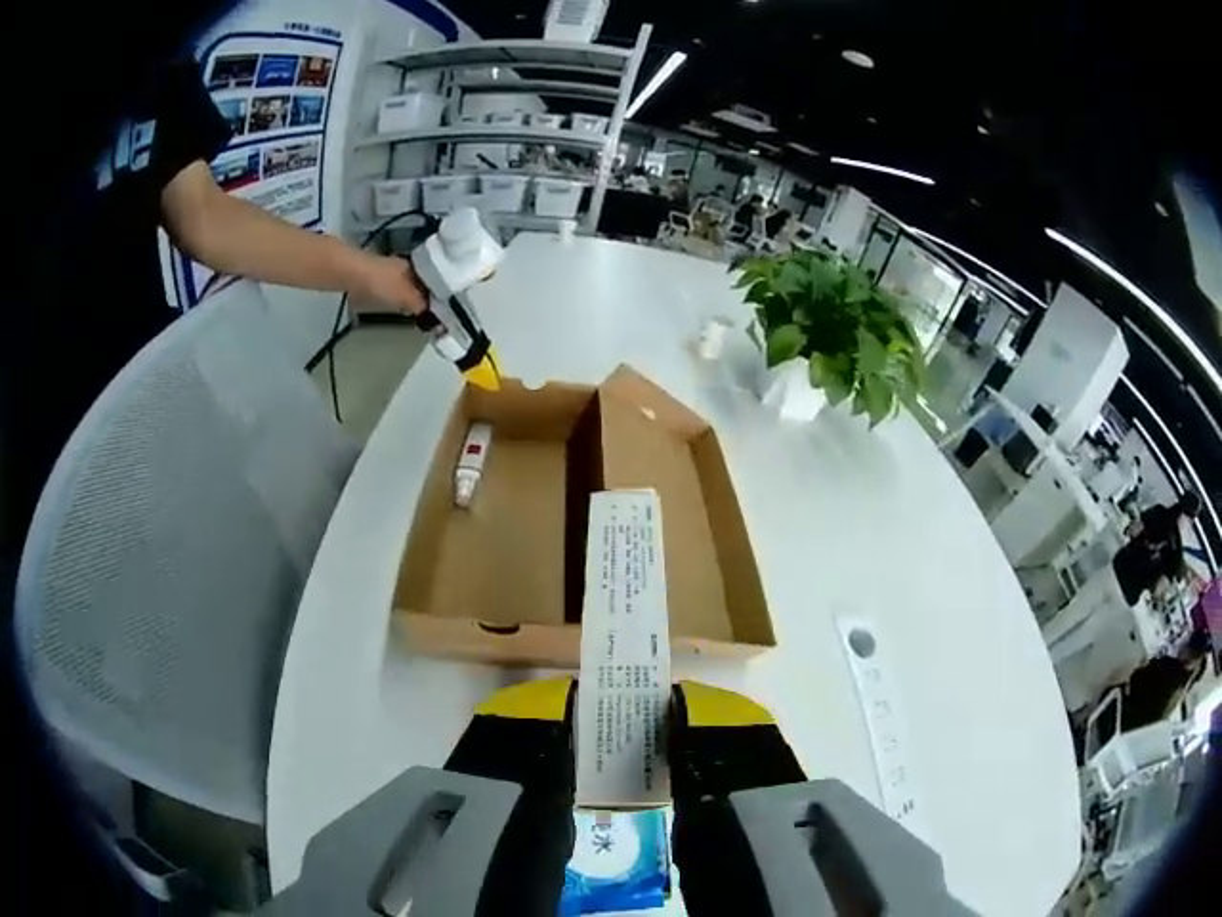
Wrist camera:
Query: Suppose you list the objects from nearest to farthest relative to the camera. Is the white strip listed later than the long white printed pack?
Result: yes
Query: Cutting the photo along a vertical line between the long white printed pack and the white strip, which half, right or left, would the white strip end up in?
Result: right
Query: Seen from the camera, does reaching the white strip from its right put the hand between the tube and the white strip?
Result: no
